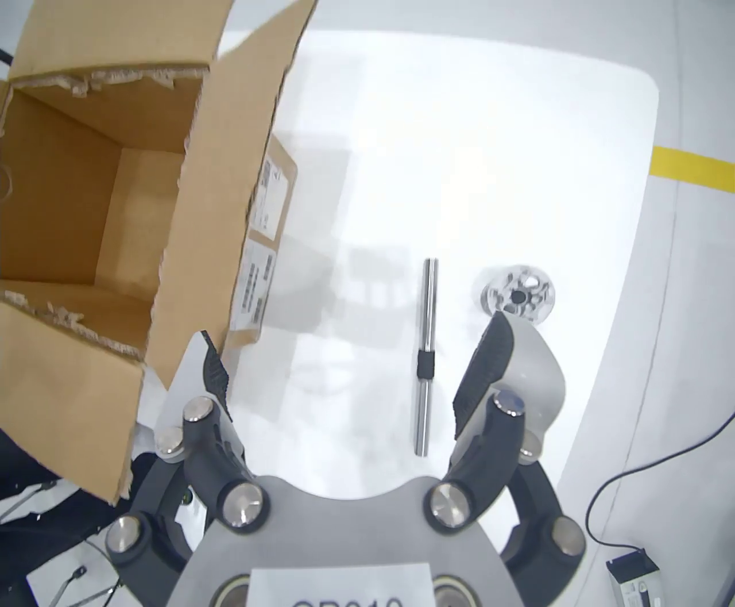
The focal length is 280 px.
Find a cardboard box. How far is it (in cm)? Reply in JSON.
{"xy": [134, 144], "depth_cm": 37.5}
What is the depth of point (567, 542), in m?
0.06
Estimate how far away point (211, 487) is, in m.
0.07
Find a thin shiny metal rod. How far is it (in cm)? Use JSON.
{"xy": [425, 372], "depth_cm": 31.1}
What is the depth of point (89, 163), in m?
0.35
